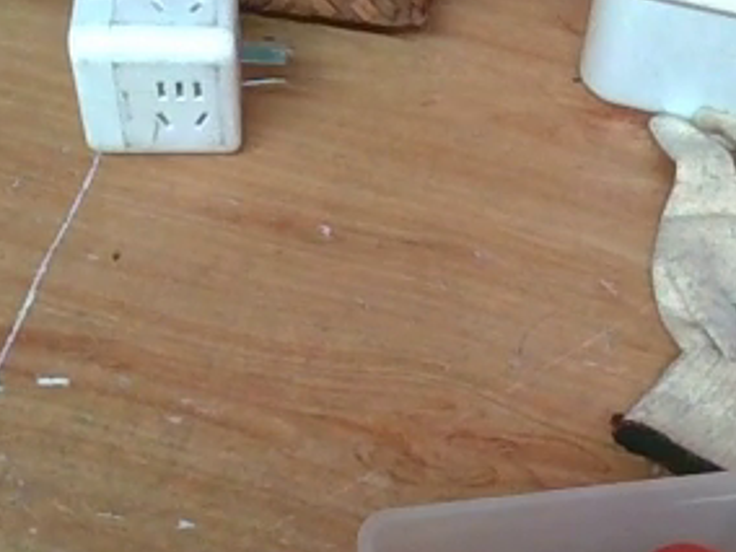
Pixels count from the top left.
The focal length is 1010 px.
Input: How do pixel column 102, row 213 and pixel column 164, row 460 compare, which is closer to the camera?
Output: Looks like pixel column 164, row 460.
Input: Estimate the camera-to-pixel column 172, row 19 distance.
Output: The depth is 0.368 metres.
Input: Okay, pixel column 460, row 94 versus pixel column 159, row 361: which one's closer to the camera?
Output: It's pixel column 159, row 361.
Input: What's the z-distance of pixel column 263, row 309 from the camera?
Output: Somewhere near 0.358 metres.
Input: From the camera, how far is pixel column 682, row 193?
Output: Depth: 0.396 metres.
